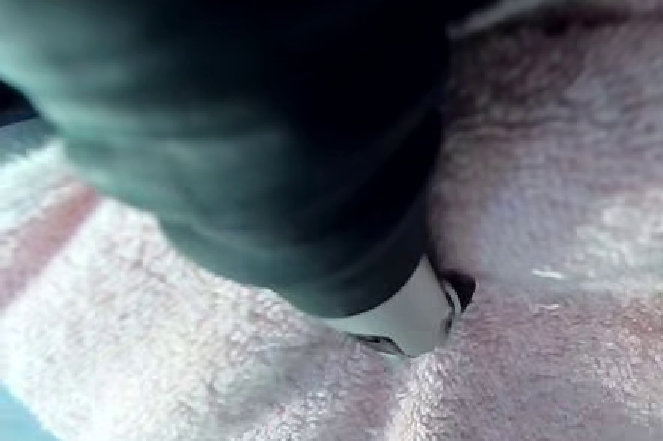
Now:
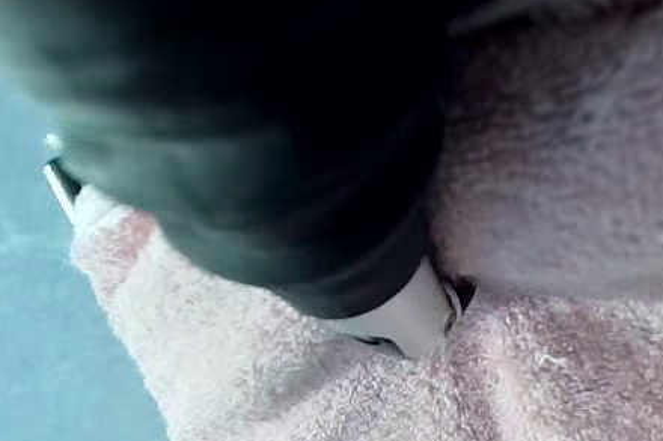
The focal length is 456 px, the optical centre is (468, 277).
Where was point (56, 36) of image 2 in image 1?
on the gripper
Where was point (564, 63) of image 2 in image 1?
moved
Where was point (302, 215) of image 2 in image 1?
on the gripper
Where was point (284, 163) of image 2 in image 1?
on the gripper
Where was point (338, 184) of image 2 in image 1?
on the gripper
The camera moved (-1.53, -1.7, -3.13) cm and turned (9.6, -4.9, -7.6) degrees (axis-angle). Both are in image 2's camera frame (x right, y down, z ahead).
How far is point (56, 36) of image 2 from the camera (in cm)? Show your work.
Same point in image 1: it moves with the camera, so can't triangulate
Depth: about 4.2 cm
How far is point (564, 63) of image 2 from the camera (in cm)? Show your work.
Same point in image 1: it moved, so can't triangulate
Depth: about 8.8 cm
